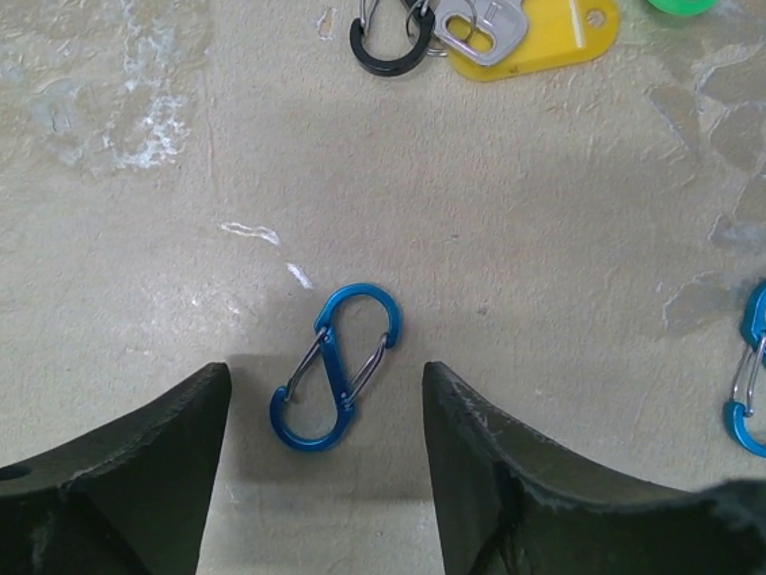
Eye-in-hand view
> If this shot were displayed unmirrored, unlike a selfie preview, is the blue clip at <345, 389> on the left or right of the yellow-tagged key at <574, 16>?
left
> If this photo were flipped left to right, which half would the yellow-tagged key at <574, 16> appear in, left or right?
left
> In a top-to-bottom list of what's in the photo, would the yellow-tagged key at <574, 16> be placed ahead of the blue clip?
yes
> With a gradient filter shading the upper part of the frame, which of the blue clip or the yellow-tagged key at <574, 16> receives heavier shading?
the yellow-tagged key
